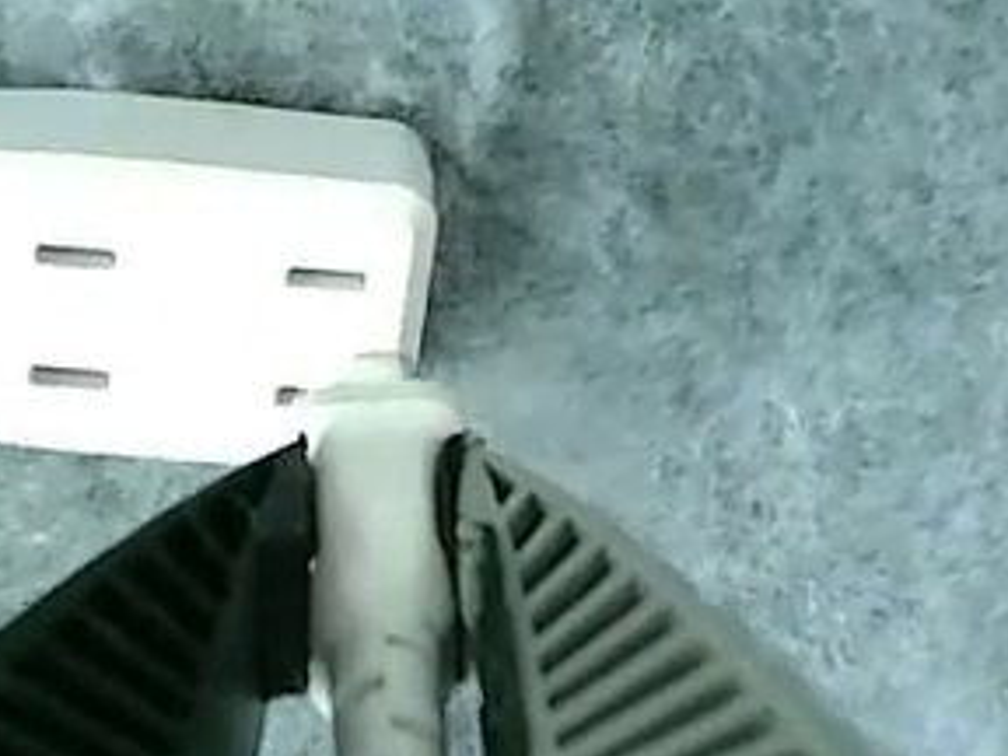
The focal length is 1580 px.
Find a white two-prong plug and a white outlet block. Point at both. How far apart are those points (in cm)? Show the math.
White two-prong plug: at (379, 568), depth ≈ 12.7 cm
White outlet block: at (145, 288), depth ≈ 14.2 cm
Gap in the image plane ≈ 3.1 cm
Depth gap = 14.2 - 12.7 = 1.5 cm
Straight-line distance = sqrt(gap in the image plane^2 + depth gap^2) = sqrt(3.1^2 + 1.5^2) = 3.4 cm
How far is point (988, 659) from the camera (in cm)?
17.4
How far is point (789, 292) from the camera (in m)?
0.158
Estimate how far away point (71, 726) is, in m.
0.097
